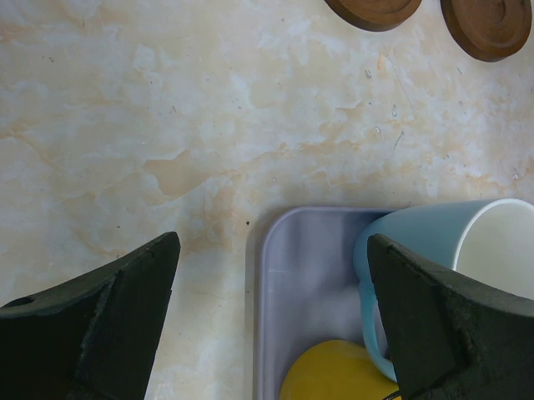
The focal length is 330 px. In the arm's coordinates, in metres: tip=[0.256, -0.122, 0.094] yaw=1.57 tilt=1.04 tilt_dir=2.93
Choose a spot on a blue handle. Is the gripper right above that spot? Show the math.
Blue handle: pixel (368, 297)
Going straight down, the gripper lands at: (237, 242)
Error right in the image ≈ 0.085 m
Error up in the image ≈ -0.038 m
Image right, in the arm's axes = (cos(yaw), sin(yaw)) = (cos(1.57), sin(1.57)) = (0.001, 1.000)
Image up, in the arm's axes = (-sin(yaw), cos(yaw)) = (-1.000, 0.001)
Move = error right × image right + error up × image up = 0.085 × (0.001, 1.000) + (-0.038) × (-1.000, 0.001) = (0.038, 0.085) m
New position = tip + move = (0.256, -0.122) + (0.038, 0.085) = (0.294, -0.037) m
Length of the move = √(0.038² + 0.085²) = 0.093 m
Lined up (within 0.02 m)? 0.093 ≥ 0.02, so no
